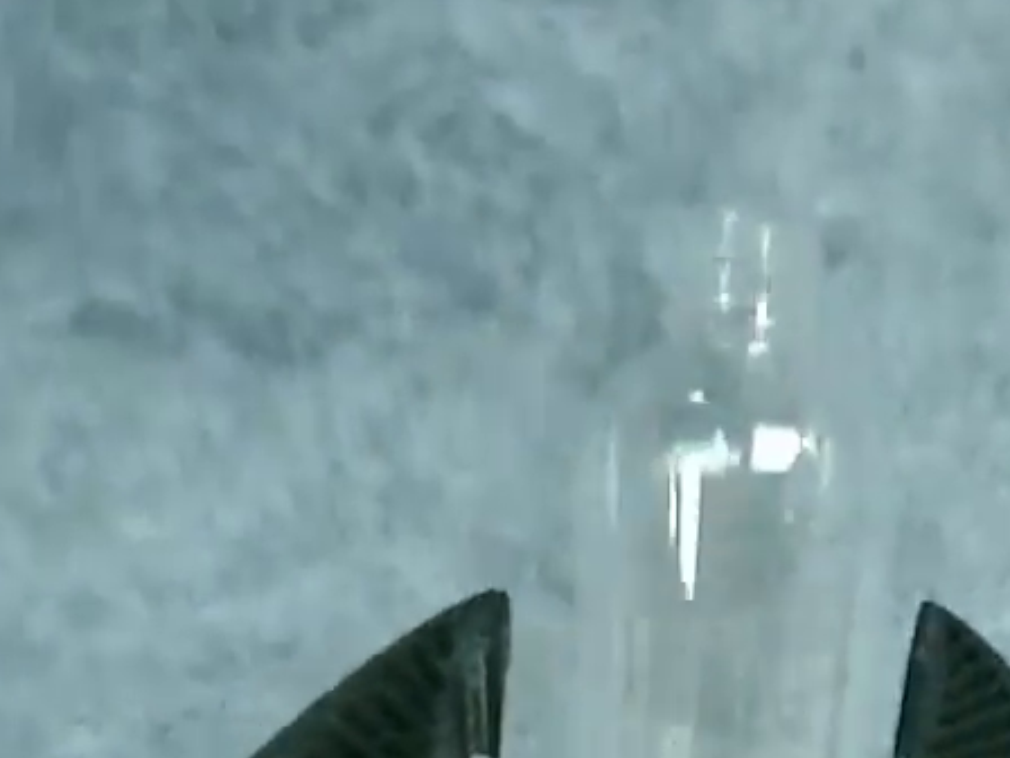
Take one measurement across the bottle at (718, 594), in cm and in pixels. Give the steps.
Real size ≈ 4.5 cm
Opposite edges: (578, 594), (866, 594)
Apparent size = 866 - 578 = 288 px
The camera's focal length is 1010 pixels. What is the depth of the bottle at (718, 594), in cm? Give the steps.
Distance = focal length × real size / apparent size = 1010 × 4.5 / 288 = 15.8 cm
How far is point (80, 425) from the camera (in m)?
0.152
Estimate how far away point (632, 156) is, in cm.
13.8
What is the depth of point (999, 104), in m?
0.136
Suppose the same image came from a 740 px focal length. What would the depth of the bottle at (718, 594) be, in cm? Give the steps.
Distance = focal length × real size / apparent size = 740 × 4.5 / 288 = 11.6 cm
